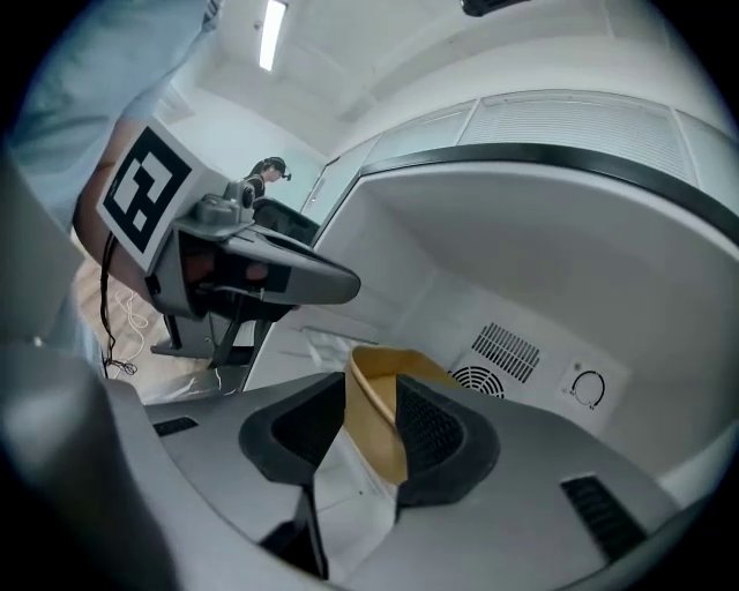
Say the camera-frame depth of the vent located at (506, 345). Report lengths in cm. The vent located at (506, 345) lies at roughly 19.8 centimetres from the camera.
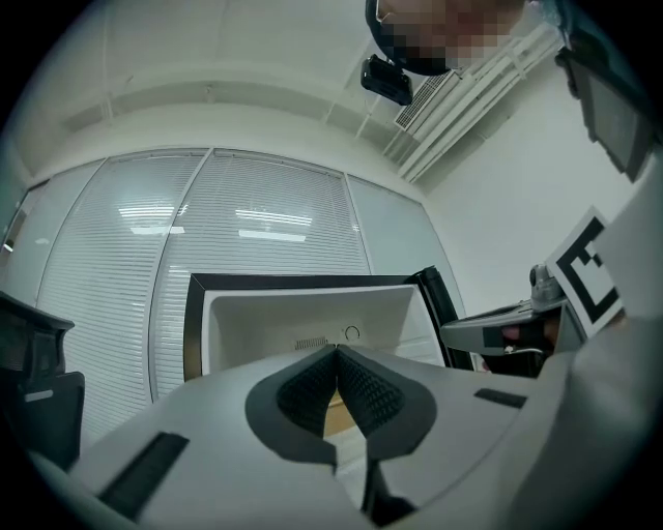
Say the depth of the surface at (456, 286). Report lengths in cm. The surface at (456, 286) lies at roughly 130.1 centimetres from the camera.
